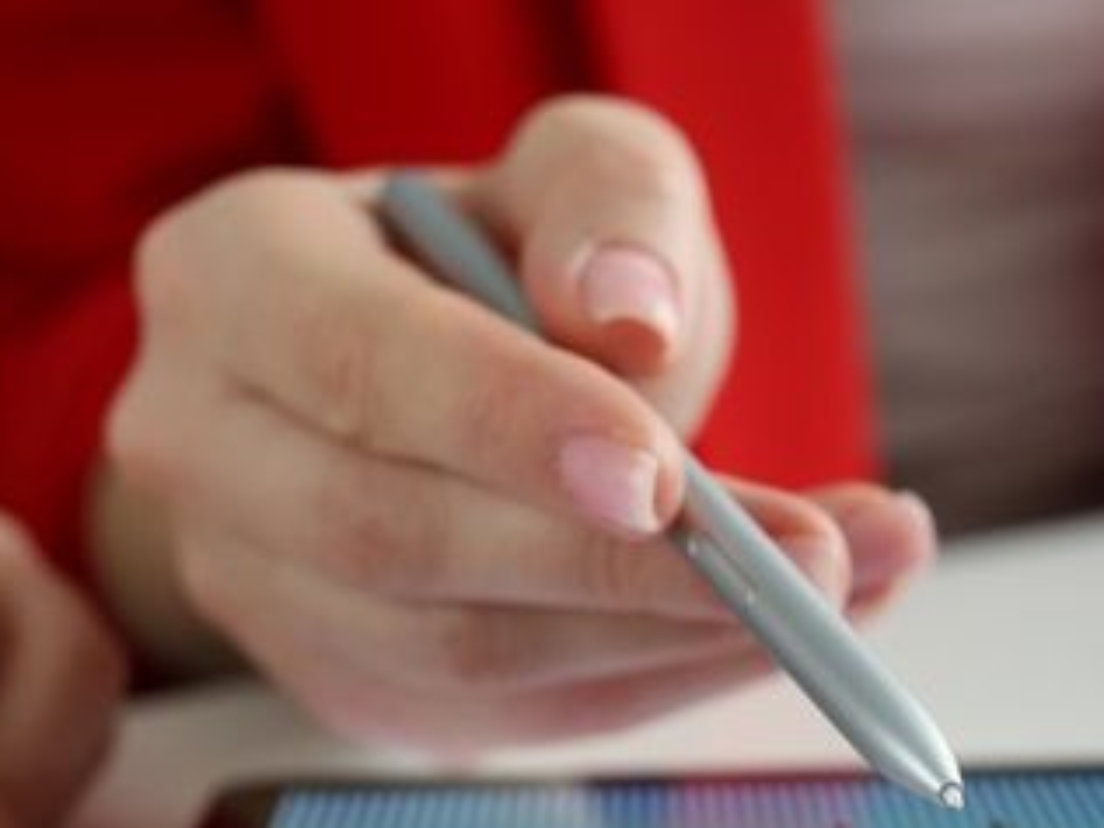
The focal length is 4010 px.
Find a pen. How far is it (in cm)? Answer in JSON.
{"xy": [717, 536], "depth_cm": 57.9}
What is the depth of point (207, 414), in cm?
65.7
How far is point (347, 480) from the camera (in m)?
0.629
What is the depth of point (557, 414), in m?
0.581
